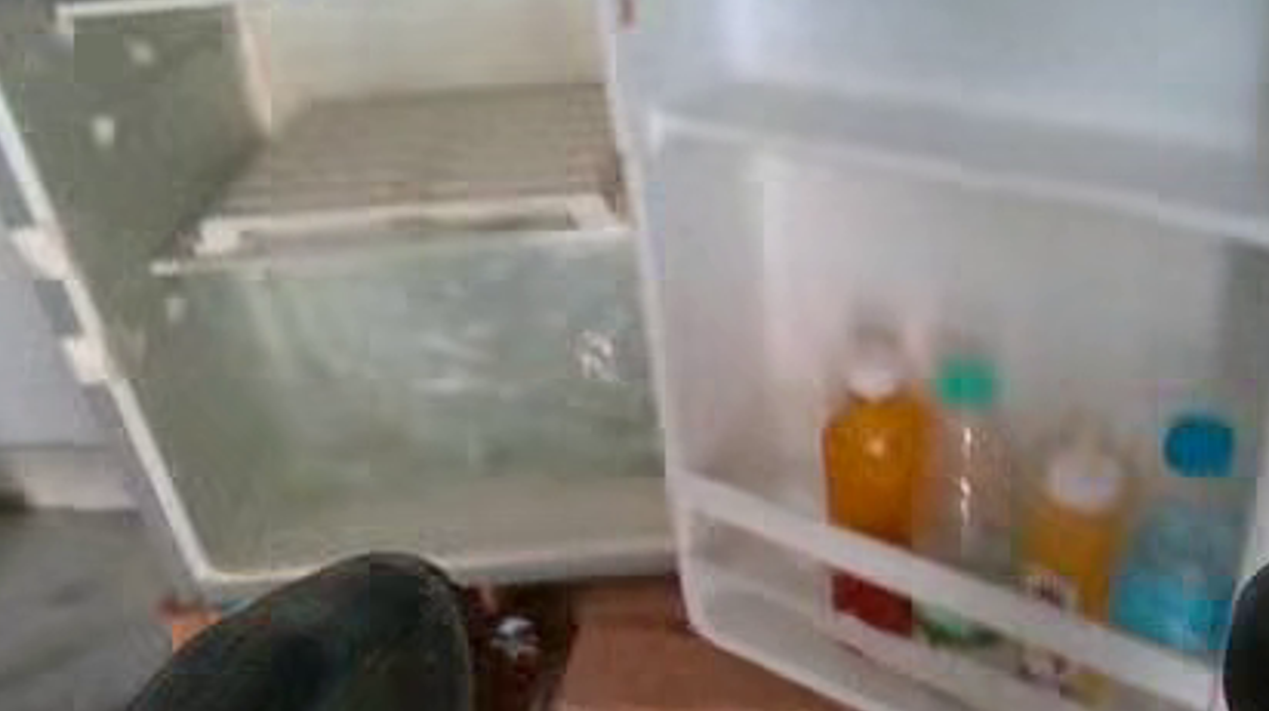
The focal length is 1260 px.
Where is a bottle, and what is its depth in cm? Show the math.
Pixel: (1178, 570)
Endpoints: (1162, 640), (1218, 416)
Size in pixels = √((1218 − 1162)² + (640 − 416)²) = 231 px
Actual size ≈ 11.1 cm
Distance from the camera = focal length × actual size ÷ size in pixels = 1260 × 11.1 ÷ 231 = 60.5 cm
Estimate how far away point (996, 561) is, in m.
0.652
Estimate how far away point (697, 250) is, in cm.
66.6
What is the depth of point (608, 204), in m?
0.863
